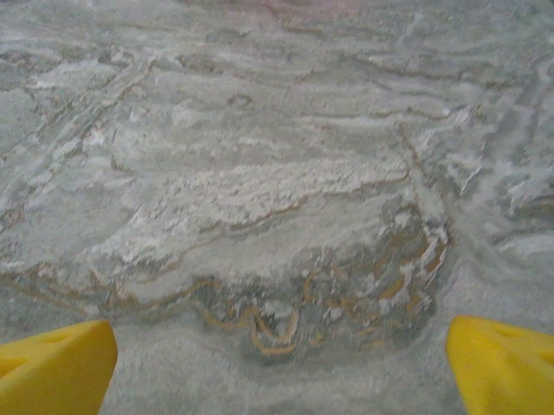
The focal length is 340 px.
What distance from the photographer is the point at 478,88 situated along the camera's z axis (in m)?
0.214

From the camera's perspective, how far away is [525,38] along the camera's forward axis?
9.63 inches

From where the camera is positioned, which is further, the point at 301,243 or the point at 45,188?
the point at 45,188

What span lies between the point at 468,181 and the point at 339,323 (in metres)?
0.102

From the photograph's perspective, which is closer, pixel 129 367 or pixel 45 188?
pixel 129 367

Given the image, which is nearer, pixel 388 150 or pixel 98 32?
pixel 388 150

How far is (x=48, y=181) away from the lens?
6.95 inches

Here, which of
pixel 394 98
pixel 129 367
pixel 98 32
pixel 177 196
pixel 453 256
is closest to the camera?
pixel 129 367

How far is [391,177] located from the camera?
17.4 centimetres

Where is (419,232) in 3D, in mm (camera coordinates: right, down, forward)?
(65, 11, 156)

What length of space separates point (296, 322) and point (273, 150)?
0.094 metres

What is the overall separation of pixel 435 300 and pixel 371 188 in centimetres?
6.1

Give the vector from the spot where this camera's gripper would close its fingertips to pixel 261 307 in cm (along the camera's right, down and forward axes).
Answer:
(-0.8, 0.5, 4.4)

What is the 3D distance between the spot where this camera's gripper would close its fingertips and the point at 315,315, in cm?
4.5

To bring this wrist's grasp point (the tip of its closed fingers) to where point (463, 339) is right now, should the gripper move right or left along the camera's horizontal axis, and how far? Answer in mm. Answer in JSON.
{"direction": "right", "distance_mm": 47}

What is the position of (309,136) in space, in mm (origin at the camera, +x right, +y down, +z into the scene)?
(18, -41, 192)

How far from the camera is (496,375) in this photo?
75 mm

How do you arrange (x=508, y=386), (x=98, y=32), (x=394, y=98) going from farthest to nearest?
(x=98, y=32)
(x=394, y=98)
(x=508, y=386)

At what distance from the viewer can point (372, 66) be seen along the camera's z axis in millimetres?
229

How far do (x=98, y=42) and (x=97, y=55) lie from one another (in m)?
0.018

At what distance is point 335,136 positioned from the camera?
19.1cm

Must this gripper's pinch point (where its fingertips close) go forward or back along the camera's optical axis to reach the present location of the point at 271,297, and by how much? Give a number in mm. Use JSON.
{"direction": "forward", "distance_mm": 46}

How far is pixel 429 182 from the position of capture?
0.563 feet

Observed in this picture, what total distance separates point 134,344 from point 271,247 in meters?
0.067

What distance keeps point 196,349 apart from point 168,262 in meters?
0.040

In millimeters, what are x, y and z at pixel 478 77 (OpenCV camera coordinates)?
(132, -86, 220)

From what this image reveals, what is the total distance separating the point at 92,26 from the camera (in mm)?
265
